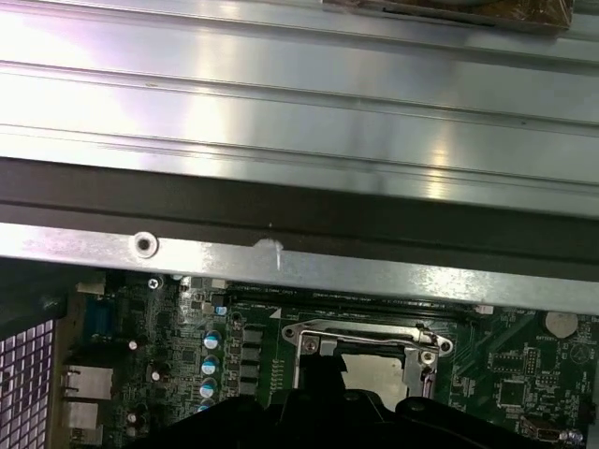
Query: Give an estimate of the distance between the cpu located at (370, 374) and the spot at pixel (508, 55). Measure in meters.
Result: 0.225 m.
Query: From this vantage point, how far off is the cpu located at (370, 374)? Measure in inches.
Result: 8.5 in.
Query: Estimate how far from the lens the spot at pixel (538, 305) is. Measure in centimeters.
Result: 7.2 cm.
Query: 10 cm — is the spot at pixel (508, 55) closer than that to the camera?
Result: No.
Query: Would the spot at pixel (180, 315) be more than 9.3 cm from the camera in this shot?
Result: Yes.
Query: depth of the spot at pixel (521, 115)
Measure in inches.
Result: 9.5 in.
